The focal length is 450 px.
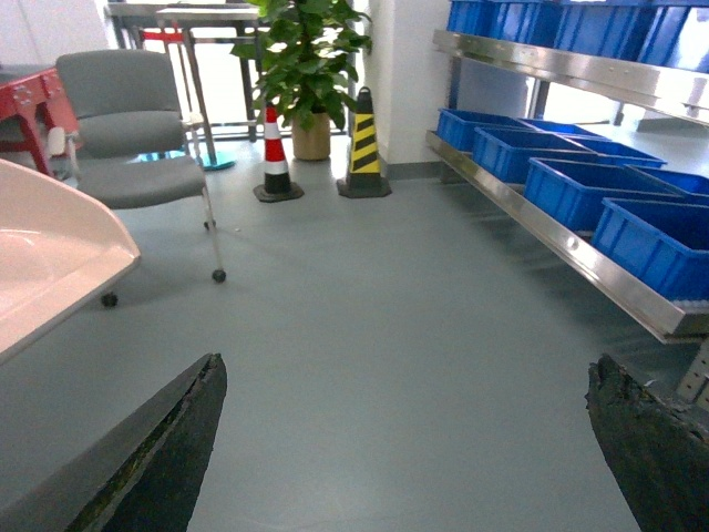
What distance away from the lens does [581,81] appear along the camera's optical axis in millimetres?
1445

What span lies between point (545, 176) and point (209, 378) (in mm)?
1894

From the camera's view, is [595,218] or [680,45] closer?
[680,45]

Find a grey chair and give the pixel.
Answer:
[126, 134]

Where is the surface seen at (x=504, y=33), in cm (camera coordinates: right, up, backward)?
(61.2, 104.4, -192.3)

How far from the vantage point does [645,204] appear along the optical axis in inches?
58.74

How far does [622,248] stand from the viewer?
1.414m

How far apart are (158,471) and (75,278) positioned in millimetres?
239

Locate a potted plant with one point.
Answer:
[301,68]

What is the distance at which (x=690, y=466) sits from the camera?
0.069 m

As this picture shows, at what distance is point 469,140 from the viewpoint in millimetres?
2409

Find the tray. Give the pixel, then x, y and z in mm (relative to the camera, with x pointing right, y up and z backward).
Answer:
[55, 259], at (-195, 8, -278)

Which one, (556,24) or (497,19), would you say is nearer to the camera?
(556,24)

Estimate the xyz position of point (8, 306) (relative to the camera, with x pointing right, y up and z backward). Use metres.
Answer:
(-0.204, -0.019, -0.252)

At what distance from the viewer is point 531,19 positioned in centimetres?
172.7

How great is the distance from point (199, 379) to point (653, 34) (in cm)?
157.2

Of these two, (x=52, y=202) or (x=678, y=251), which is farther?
(x=678, y=251)

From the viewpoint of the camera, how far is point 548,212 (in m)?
1.754

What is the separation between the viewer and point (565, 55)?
1.509 meters
